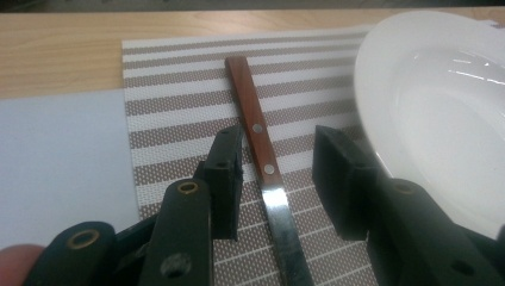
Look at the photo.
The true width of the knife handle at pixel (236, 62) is 14 mm.
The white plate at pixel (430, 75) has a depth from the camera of 208 mm.
